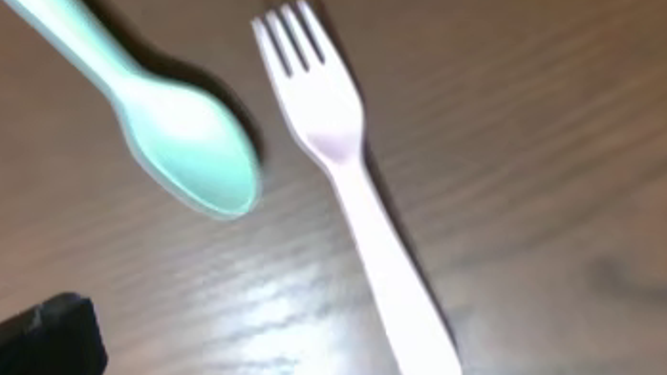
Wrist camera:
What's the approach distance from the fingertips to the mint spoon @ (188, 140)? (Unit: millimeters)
~114 millimeters.

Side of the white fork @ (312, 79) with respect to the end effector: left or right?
Left.

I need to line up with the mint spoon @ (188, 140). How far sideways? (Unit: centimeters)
Left 6.5 centimeters.

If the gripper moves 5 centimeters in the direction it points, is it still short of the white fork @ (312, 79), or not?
Yep.

